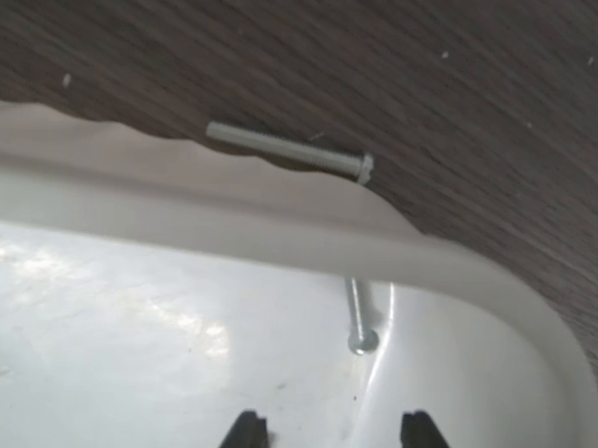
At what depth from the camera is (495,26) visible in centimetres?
10.8

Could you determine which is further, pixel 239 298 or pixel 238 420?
pixel 239 298

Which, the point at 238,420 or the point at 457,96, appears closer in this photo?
the point at 238,420

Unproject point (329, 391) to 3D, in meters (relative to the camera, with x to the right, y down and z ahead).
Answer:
(0.010, 0.048, 0.142)

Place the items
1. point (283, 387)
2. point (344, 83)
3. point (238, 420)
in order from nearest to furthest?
point (238, 420) < point (344, 83) < point (283, 387)

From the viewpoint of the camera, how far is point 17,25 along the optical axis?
0.330 feet

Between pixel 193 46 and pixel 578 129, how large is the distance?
11.1 centimetres

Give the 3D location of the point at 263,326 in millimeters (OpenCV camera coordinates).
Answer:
(-9, 27, 131)

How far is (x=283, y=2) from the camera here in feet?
0.34

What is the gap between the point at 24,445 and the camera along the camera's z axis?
5.33 inches

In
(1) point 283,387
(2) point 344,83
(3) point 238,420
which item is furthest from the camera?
(1) point 283,387

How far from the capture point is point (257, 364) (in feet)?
0.44

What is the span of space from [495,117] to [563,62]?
0.02m

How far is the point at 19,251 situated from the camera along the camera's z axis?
115mm

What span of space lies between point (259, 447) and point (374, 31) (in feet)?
0.30

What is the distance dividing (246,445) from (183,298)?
0.161ft

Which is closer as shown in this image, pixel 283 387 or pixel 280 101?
pixel 280 101

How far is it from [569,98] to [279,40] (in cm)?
8.5

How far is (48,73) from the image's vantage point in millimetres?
105

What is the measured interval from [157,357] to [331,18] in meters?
0.10

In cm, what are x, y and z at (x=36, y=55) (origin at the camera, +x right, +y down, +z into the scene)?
(-5.8, -3.6, 10.3)

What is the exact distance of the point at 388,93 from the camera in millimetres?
113

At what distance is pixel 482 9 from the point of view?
107 millimetres
